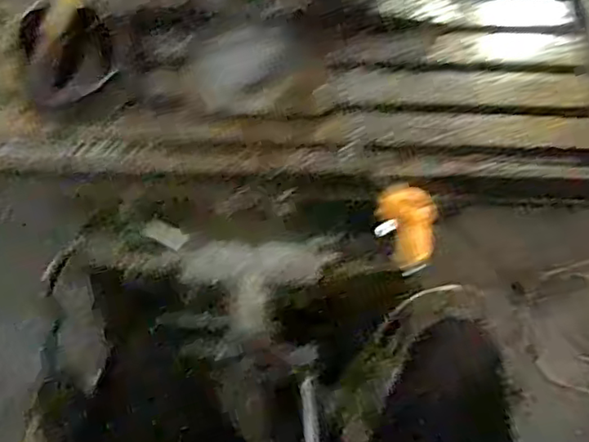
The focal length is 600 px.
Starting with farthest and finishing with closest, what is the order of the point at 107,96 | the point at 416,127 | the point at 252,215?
the point at 252,215 → the point at 416,127 → the point at 107,96

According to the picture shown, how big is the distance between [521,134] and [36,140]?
1.478 feet

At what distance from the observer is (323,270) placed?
2.193 ft

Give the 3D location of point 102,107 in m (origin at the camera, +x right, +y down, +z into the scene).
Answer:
(-0.179, -0.106, 0.539)

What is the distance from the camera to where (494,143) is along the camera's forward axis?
1.953 feet

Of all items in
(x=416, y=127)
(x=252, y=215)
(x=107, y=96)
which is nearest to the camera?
(x=107, y=96)

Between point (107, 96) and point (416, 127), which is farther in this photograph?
point (416, 127)

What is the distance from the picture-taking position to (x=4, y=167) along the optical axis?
20.20 inches

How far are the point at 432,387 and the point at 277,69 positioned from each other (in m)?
0.374

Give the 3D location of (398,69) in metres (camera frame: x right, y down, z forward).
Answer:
(0.099, -0.149, 0.595)

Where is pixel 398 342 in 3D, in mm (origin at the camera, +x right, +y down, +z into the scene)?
(111, 132, 694)

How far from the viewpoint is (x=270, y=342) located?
0.675m

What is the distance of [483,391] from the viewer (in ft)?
2.171

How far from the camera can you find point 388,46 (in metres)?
0.590

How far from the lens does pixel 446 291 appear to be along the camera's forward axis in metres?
0.673

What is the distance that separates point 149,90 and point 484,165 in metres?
0.325

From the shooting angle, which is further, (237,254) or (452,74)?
(237,254)

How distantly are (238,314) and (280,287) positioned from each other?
0.181 ft

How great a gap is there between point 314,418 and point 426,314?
0.539 ft

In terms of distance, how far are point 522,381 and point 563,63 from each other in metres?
0.319

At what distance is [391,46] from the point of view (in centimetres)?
59.1

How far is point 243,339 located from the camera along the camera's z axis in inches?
26.28

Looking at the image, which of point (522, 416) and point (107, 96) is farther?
point (522, 416)
